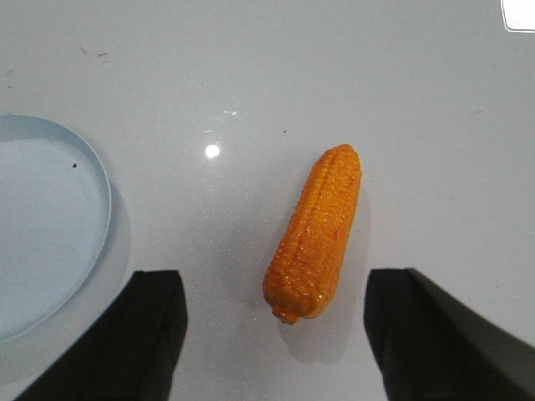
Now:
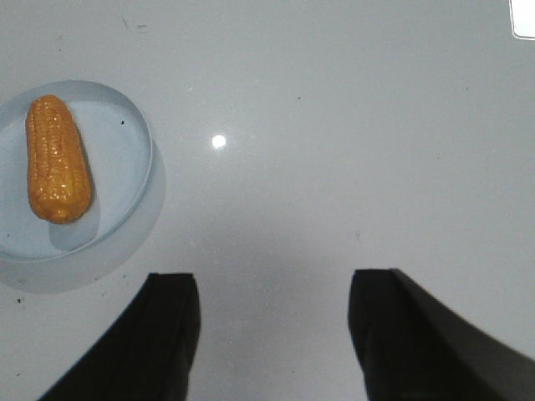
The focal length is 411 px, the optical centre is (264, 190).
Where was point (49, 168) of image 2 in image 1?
out of view
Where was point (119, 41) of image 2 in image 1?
[77, 72]
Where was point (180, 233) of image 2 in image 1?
hidden
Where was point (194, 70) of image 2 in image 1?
[163, 103]
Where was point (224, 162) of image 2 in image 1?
[200, 212]
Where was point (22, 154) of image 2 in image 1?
out of view
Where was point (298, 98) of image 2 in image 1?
[284, 130]
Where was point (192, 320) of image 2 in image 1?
on the gripper
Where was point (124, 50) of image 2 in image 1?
[83, 83]
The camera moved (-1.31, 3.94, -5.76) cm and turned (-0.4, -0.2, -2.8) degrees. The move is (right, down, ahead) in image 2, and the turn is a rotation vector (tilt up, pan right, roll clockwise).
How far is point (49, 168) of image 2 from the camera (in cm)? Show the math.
In image 1: out of view, so can't triangulate
Depth ≈ 34.3 cm
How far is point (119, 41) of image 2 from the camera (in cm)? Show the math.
In image 1: (77, 72)
Lens distortion: small
With the camera's turn undone = (77, 72) rotated by (0.4, 0.2, 2.8) degrees = (84, 60)
Parallax in x = 84 − 119 = -35 px
Pixels from centre = 84 − 264 = -180 px
Depth = (focal length × move right − pixels from centre × move ahead) / parallax = (411 × (-1.31) − (-180) × (-5.76)) / (-35) = (-538.41 − 1036.8) / (-35) = -1575.21 / (-35) = 45.0 cm
